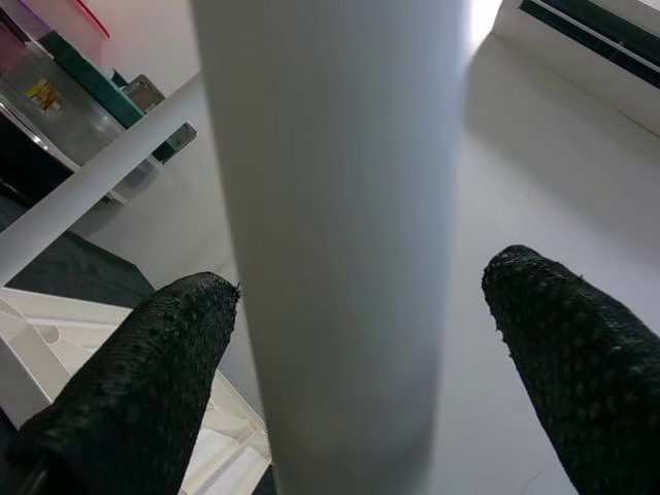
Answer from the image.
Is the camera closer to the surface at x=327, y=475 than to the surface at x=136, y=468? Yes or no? No.
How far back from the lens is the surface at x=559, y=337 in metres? Approx. 0.07 m.
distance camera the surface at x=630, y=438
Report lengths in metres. Approx. 0.06 m.
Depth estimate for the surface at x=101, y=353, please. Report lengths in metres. Approx. 0.07 m.
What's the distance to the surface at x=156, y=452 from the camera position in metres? Approx. 0.06 m.
